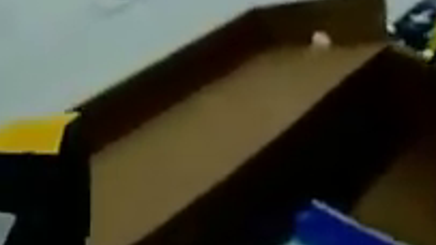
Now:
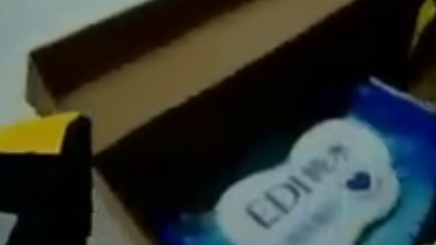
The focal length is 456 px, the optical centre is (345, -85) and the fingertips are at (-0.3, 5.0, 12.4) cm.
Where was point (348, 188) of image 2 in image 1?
out of view
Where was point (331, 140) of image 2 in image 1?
out of view
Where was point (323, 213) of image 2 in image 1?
out of view
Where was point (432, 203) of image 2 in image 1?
out of view
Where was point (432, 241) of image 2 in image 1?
out of view
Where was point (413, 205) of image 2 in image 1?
out of view
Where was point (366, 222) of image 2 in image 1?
out of view
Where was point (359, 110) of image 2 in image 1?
[303, 236]
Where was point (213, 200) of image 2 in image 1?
out of view
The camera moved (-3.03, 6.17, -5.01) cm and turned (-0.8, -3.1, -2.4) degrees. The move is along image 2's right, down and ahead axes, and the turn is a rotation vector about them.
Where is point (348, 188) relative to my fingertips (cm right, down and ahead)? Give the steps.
Same point in image 1: out of view, so can't triangulate
Estimated depth: about 22.0 cm
Right of the camera: about 0.2 cm
Down from the camera: about 15.1 cm
From the fingertips = (right, down, depth) - fingertips = (0.2, 15.1, 22.0) - (-0.3, 5.0, 12.4) = (0.5, 10.1, 9.6) cm
If I closed now, would that point be between the fingertips? no
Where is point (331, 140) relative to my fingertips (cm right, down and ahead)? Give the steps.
Same point in image 1: out of view, so can't triangulate
Estimated depth: about 25.2 cm
Right of the camera: about -0.9 cm
Down from the camera: about 13.6 cm
From the fingertips = (right, down, depth) - fingertips = (-0.9, 13.6, 25.2) - (-0.3, 5.0, 12.4) = (-0.6, 8.6, 12.8) cm
If I closed now, would that point be between the fingertips? no
